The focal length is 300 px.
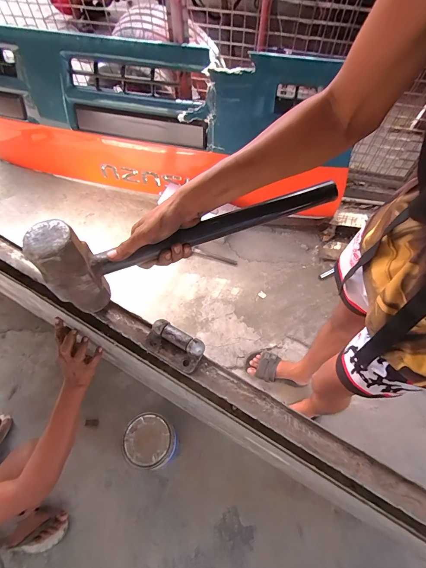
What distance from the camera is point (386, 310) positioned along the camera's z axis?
0.511 m

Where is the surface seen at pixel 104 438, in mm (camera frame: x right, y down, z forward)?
(-401, 570, 1110)

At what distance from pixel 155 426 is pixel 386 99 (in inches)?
38.43

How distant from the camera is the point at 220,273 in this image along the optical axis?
145.4 centimetres

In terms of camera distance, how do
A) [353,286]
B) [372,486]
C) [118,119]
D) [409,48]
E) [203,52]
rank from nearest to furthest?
[409,48]
[372,486]
[353,286]
[203,52]
[118,119]

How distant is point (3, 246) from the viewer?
1.820ft

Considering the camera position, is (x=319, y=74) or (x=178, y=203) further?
(x=319, y=74)

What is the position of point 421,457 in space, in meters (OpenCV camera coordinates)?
(0.756, 0.631, 1.090)

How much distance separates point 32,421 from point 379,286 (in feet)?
3.987

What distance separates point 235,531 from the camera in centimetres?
96.6

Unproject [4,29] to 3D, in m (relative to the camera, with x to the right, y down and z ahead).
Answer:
(-0.910, -1.114, 1.311)

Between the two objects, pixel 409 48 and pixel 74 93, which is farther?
pixel 74 93

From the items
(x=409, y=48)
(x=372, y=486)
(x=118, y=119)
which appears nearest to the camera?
(x=409, y=48)

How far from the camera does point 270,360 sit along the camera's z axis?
1.176m

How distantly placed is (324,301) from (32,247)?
1248mm

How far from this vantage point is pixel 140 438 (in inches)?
36.58

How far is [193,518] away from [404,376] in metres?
0.866

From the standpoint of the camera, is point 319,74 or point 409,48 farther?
point 319,74

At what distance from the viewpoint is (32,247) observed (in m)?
0.351

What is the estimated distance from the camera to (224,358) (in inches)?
48.64

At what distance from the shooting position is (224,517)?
39.12 inches

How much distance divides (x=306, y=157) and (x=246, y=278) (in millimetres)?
1056

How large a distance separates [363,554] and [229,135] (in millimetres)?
1625
